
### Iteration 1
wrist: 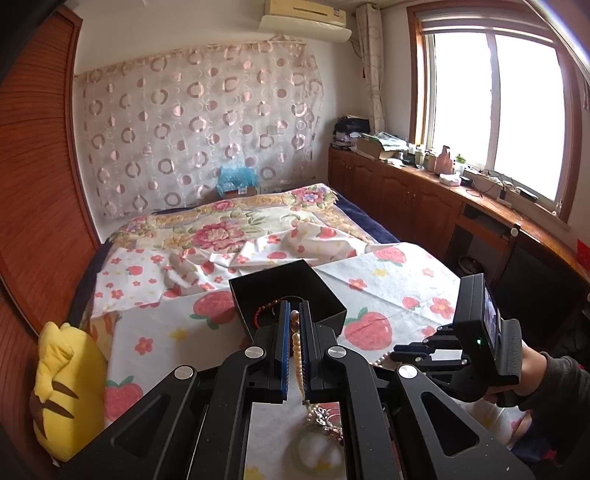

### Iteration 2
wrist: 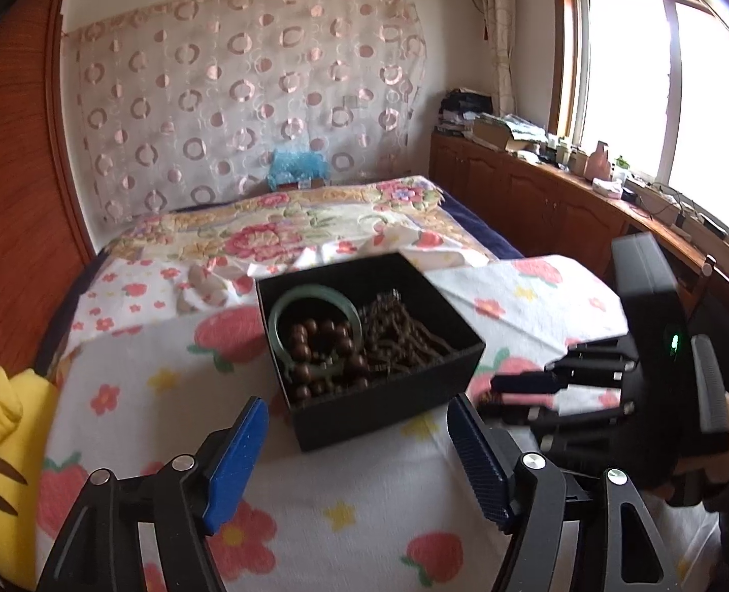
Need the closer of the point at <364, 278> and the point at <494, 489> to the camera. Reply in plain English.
The point at <494, 489> is the nearer one.

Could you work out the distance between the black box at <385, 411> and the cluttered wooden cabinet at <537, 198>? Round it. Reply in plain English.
The distance is about 1.6 m.

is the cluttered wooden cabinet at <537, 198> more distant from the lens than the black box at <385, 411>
yes

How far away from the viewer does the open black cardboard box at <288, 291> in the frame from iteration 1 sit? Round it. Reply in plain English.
About 0.4 m.

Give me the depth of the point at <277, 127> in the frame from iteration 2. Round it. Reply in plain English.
Its depth is about 1.7 m.

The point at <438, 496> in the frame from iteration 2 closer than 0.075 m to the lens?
no

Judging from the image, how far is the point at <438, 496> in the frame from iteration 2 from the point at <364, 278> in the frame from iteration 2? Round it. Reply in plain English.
About 0.2 m.

